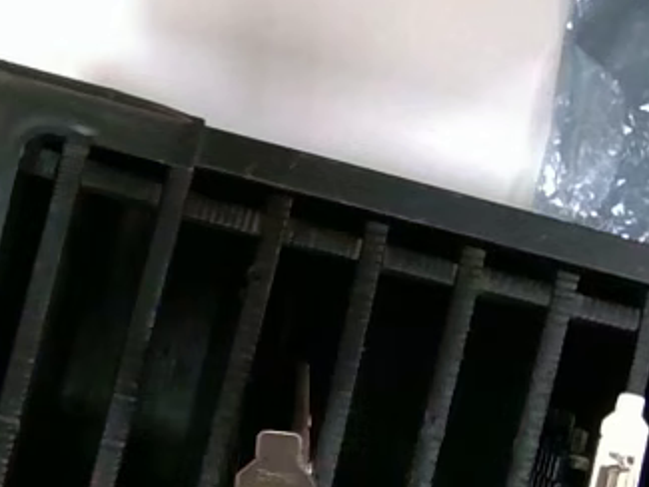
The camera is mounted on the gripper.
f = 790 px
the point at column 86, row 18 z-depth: 15.2in.
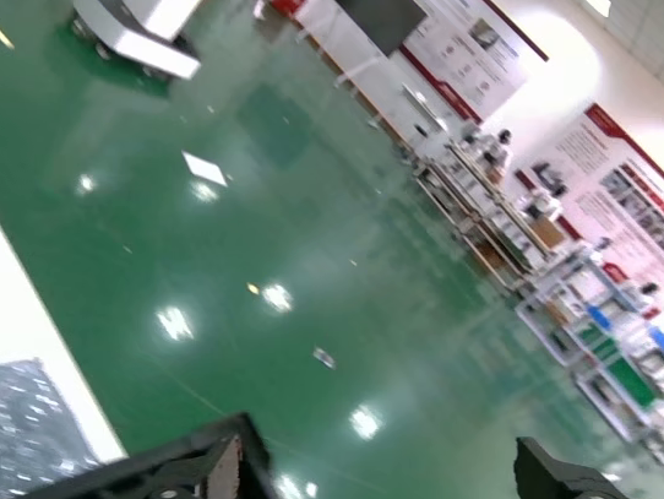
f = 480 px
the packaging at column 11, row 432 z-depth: 18.6in.
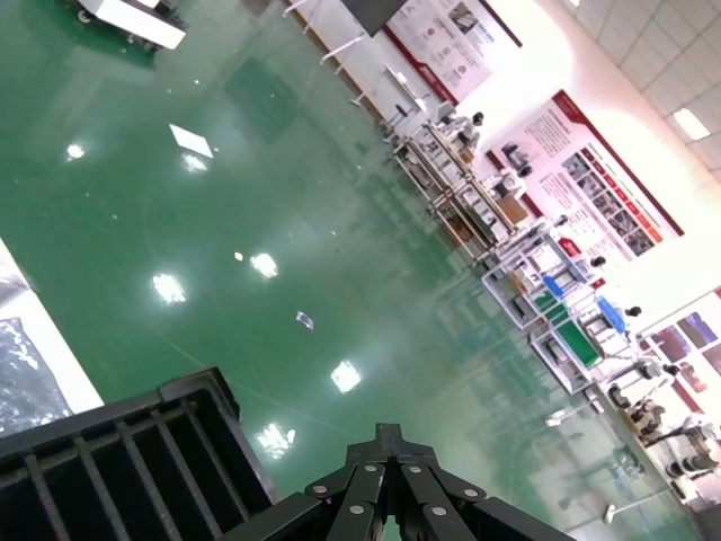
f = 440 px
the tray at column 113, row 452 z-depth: 15.7in.
